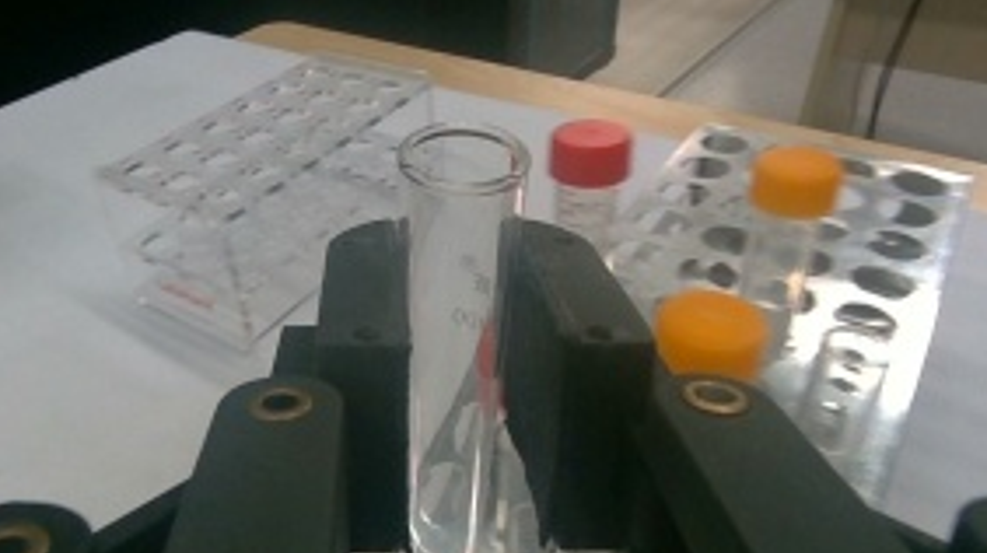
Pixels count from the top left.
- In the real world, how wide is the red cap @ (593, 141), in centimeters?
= 1.9
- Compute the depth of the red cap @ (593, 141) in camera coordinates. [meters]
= 0.191
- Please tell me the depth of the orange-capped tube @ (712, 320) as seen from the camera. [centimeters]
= 14.7
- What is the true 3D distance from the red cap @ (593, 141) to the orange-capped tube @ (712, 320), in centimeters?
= 6.3
